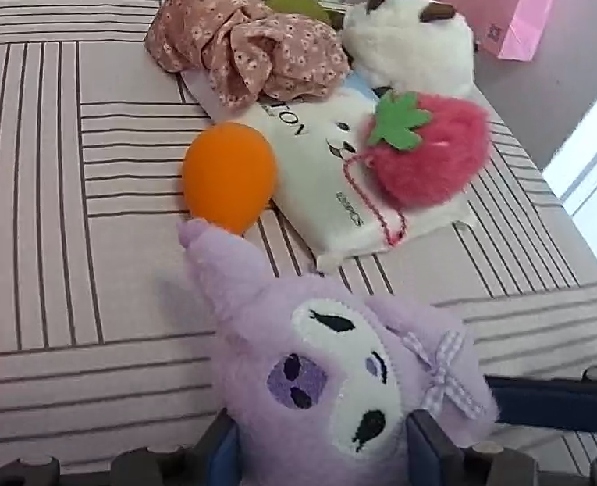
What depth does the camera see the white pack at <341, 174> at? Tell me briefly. I'd estimate 0.265 m.
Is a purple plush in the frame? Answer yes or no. Yes.
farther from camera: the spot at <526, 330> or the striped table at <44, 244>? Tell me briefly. I'd go with the spot at <526, 330>.
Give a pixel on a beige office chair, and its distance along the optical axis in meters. I can't spot any beige office chair.
